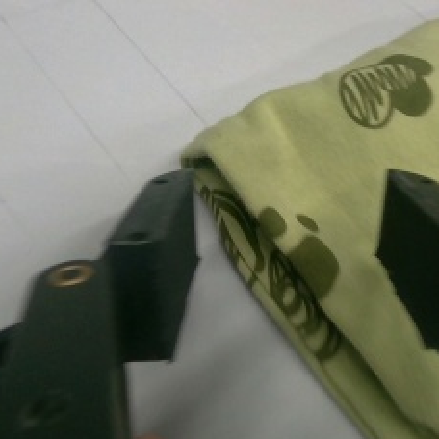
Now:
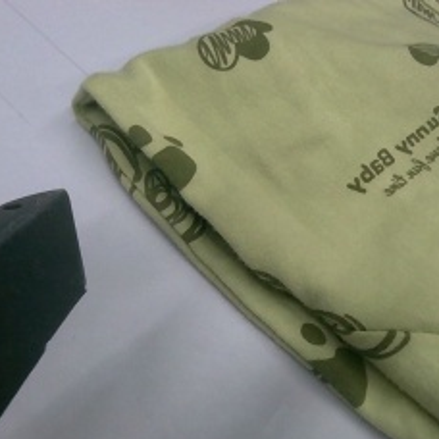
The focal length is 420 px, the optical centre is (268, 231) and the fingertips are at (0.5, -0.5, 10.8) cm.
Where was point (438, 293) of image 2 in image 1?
out of view
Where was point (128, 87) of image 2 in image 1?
[252, 145]
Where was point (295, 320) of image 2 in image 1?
out of view
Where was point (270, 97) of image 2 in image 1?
[430, 169]
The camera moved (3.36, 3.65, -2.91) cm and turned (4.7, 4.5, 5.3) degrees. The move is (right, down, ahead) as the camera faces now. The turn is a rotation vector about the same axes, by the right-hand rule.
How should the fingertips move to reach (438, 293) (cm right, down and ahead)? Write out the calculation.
Match in image 1: out of view, so can't triangulate
Estimated depth: about 12.4 cm
Right of the camera = (x - centre x) * depth / focal length = (438 - 268) * 12.4 / 420 = 5.0 cm
Down from the camera = (y - centre y) * depth / focal length = (293 - 231) * 12.4 / 420 = 1.8 cm
Offset = (right, down, depth) - fingertips = (5.0, 1.8, 12.4) - (0.5, -0.5, 10.8) = (4.5, 2.3, 1.6) cm
Between the fingers? no
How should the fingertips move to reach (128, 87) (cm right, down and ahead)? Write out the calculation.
Match in image 1: (252, 145)
Lens distortion: small
With the camera's turn undone = (252, 145) rotated by (-4.7, -4.5, -5.3) degrees = (213, 183)
Parallax in y = 183 - 87 = 96 px
Pixels from centre = 183 - 231 = -48 px
Depth = (focal length * move down - pixels from centre * move ahead) / parallax = (420 * 3.65 - (-48) * (-2.91)) / 96 = (1533 - 139.68) / 96 = 1393.32 / 96 = 14.5 cm
Right of the camera = (x - centre x) * depth / focal length = (128 - 268) * 14.5 / 420 = -4.8 cm
Down from the camera = (y - centre y) * depth / focal length = (87 - 231) * 14.5 / 420 = -5.0 cm
Offset = (right, down, depth) - fingertips = (-4.8, -5.0, 14.5) - (0.5, -0.5, 10.8) = (-5.3, -4.5, 3.7) cm
Between the fingers? no
